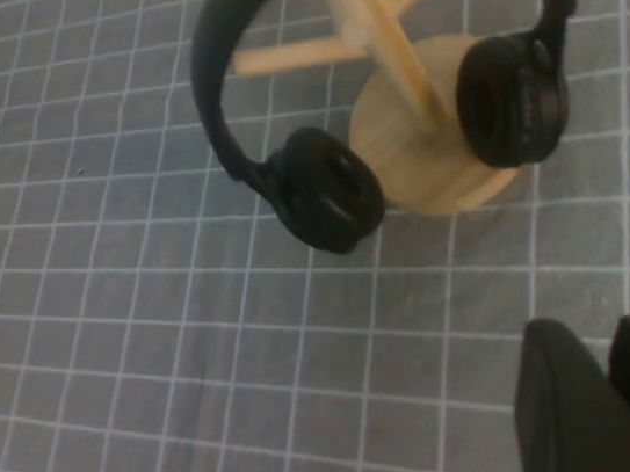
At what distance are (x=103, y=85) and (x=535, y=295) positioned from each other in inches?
16.16

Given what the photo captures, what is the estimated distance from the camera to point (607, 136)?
0.412 m

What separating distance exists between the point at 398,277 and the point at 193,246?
164 mm

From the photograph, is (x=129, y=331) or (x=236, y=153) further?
(x=129, y=331)

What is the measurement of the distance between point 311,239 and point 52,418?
274mm

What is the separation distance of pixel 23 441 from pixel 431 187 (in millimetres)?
361

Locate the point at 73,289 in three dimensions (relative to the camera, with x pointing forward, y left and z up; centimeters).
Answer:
(56.0, 19.1, -4.2)

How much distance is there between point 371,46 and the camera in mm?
345

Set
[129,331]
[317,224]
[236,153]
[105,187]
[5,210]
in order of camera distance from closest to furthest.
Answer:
[236,153] < [317,224] < [129,331] < [105,187] < [5,210]

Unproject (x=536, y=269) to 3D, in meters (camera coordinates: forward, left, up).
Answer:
(0.406, -0.128, -0.020)

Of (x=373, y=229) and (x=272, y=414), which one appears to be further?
(x=272, y=414)

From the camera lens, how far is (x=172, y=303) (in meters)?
0.513

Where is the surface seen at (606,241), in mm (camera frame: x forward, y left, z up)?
(394, -163, -3)

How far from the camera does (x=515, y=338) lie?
40.0cm

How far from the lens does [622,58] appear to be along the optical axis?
0.422m

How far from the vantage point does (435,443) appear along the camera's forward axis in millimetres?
402

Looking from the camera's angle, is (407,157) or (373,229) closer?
(373,229)

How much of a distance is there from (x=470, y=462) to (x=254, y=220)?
0.220 metres

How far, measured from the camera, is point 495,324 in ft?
1.336

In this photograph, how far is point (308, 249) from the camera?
1.564 ft

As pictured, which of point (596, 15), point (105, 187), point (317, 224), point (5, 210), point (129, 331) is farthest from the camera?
point (5, 210)

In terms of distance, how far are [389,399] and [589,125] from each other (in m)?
0.202

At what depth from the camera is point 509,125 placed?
361mm
